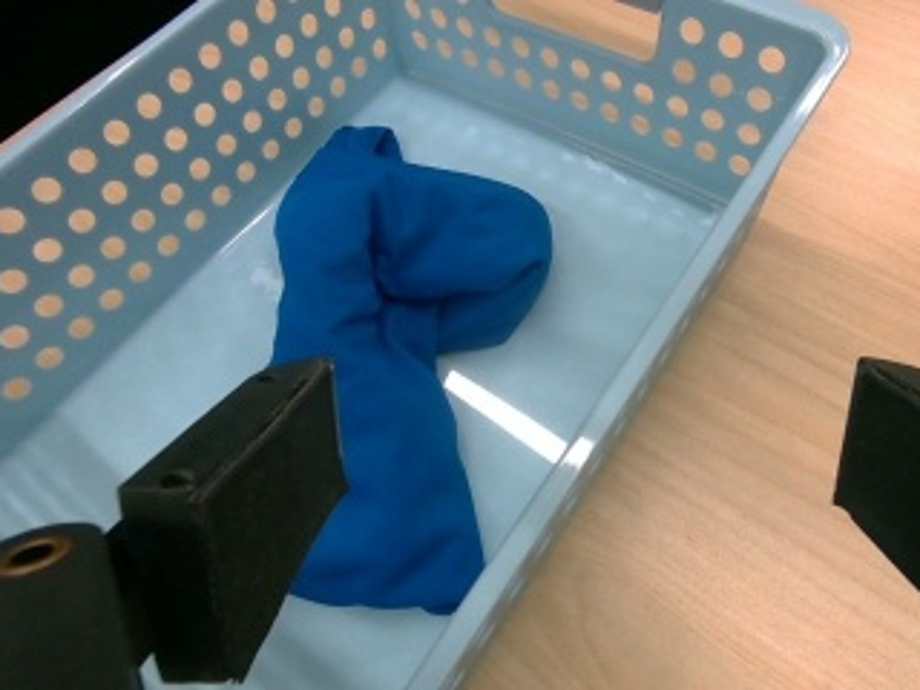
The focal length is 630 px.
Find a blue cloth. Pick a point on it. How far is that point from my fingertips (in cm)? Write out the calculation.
Where the fingertips would meet: at (580, 381), depth ~ 11.2 cm
Blue cloth: at (415, 245), depth ~ 21.1 cm
Ahead = object depth - fingertip depth = 21.1 - 11.2 = 9.9 cm
Right of the fingertips ~ -4.8 cm
Down from the fingertips ~ -4.0 cm
Straight-line distance = sqrt(ahead**2 + right**2 + down**2) = sqrt(9.9**2 + (-4.8)**2 + (-4.0)**2) = 11.7 cm
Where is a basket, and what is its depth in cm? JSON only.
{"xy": [102, 277], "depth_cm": 23.4}
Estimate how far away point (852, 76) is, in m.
0.291
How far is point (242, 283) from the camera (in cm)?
26.4
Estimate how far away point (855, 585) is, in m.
0.193
